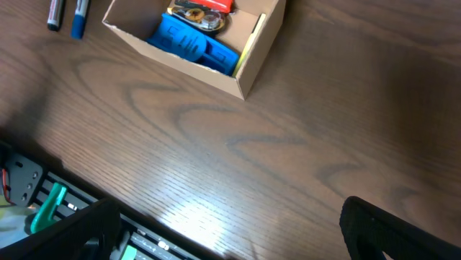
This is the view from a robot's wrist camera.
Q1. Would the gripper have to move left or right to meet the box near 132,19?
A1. left

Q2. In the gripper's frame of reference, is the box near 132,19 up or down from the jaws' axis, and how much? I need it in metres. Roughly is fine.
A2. 0.08 m up

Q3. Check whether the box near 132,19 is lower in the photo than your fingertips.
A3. no

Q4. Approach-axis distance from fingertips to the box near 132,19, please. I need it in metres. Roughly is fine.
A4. 0.30 m

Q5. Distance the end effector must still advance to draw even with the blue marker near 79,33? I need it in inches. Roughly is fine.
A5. 14 in

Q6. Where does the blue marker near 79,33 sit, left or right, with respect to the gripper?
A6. left

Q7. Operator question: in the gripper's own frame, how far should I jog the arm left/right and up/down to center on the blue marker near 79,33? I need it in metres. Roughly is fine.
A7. 0.26 m left; 0.06 m up

